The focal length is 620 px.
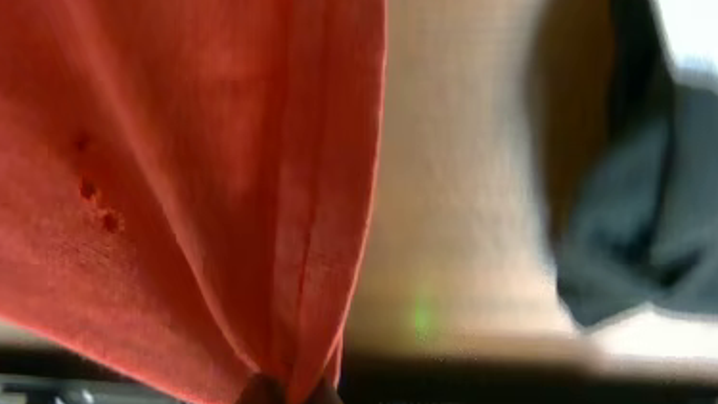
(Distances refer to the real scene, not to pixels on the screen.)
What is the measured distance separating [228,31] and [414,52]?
0.07m

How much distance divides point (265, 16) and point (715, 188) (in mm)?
127

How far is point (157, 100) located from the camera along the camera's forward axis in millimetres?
168

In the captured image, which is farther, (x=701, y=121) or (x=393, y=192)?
(x=393, y=192)

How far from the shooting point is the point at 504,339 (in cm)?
32.3

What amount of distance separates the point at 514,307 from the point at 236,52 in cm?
19.9

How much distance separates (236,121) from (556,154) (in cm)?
12.4

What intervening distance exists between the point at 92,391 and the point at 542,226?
292 mm

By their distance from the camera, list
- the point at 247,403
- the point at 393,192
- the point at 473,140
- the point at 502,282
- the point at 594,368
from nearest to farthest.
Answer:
the point at 247,403 < the point at 473,140 < the point at 393,192 < the point at 502,282 < the point at 594,368

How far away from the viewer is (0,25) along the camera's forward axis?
0.17m

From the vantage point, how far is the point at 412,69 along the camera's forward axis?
209mm

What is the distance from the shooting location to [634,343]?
0.32 m

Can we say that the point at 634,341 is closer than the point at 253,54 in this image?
No

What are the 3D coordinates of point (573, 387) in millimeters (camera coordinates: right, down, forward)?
(113, 99, 352)

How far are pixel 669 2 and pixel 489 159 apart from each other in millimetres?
109

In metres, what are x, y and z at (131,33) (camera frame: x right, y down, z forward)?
(-0.063, -0.046, 0.163)

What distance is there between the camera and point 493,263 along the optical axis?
28.0cm

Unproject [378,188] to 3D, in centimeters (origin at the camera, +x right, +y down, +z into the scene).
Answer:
(0.7, -0.5, 25.1)

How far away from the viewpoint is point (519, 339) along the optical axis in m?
0.32

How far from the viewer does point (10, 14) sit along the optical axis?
6.71 inches

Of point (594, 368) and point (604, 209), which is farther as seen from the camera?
point (594, 368)

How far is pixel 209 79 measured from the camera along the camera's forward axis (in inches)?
6.36

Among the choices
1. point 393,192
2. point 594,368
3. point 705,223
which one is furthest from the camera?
point 594,368
